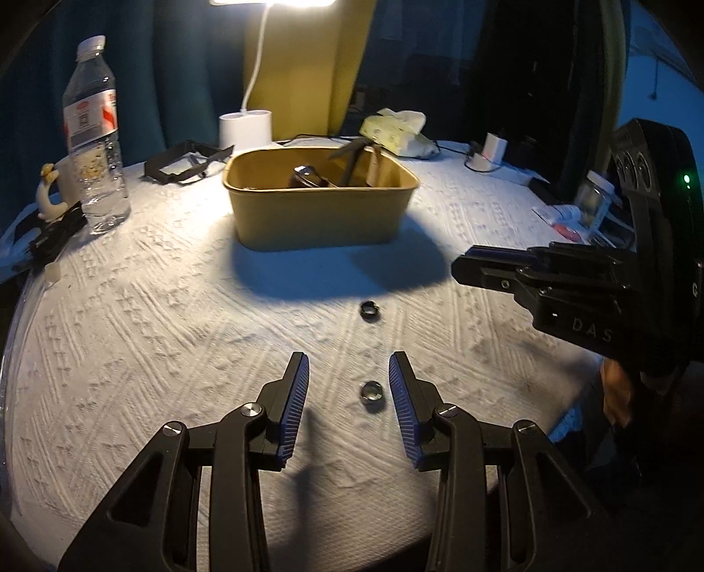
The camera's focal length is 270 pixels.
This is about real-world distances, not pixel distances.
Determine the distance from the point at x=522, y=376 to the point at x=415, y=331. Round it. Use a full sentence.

In the real scene, the point at x=522, y=376 and the point at x=415, y=331 are separated by 8 centimeters, point to point.

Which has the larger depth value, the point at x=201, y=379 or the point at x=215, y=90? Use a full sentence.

Between the point at x=201, y=379 and the point at x=215, y=90, the object deeper in the scene is the point at x=215, y=90.

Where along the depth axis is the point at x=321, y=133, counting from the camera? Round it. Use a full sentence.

Judging by eye, the point at x=321, y=133 is 50 centimeters from the camera.

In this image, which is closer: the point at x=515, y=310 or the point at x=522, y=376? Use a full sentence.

Between the point at x=515, y=310 and the point at x=522, y=376, the lens is nearest to the point at x=522, y=376.

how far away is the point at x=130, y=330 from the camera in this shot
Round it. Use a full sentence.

Relative to the camera, the point at x=130, y=330 sits at a depth of 14 centimeters.

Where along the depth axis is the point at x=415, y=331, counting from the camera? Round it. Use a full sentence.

The camera is separated from the point at x=415, y=331 by 17 centimeters.

